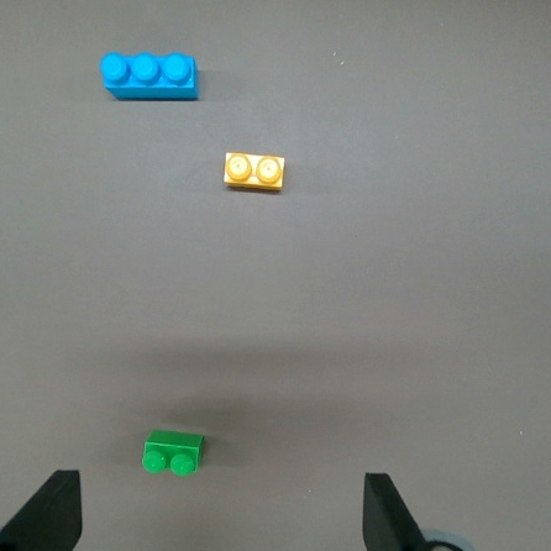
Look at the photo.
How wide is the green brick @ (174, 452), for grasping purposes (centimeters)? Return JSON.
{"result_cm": 6.4}
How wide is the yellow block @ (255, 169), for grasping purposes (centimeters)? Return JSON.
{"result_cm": 3.6}
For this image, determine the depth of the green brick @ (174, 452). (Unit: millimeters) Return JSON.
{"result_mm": 545}
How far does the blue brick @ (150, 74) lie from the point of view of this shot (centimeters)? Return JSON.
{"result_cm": 47.8}
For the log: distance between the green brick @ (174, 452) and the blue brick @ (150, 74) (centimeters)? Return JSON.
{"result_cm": 40.6}
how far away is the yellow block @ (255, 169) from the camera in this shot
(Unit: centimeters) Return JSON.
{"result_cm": 49.8}
